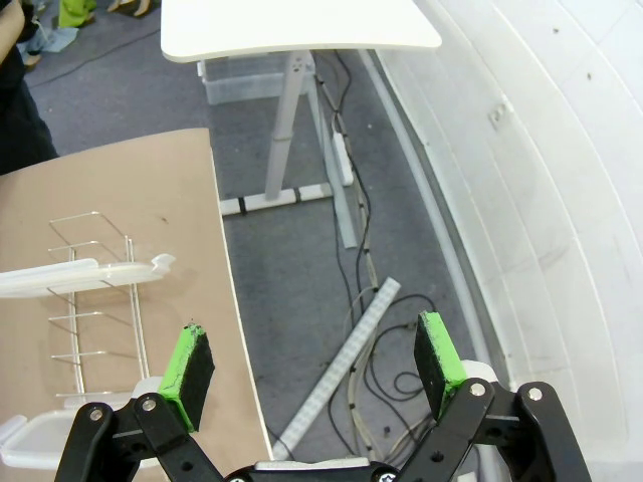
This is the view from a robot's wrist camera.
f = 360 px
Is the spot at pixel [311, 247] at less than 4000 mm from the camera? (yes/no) Yes.
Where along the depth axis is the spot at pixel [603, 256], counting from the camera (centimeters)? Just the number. 97.5
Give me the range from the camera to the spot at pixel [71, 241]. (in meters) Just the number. 0.410
